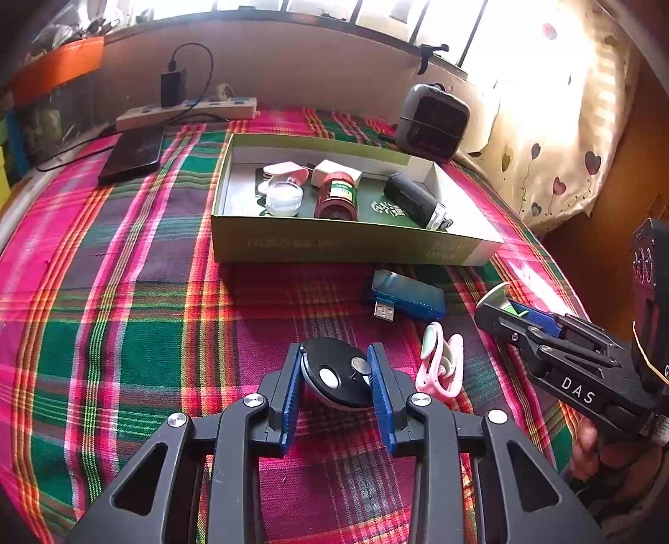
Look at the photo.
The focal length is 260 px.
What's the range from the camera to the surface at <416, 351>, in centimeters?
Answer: 14.7 centimeters
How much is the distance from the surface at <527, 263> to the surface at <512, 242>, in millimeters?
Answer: 37 millimeters
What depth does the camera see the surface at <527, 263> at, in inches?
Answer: 10.6 inches
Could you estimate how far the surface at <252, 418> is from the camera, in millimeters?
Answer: 68 millimeters
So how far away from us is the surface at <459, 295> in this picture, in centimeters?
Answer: 18.9 centimeters
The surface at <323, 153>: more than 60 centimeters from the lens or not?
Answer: No
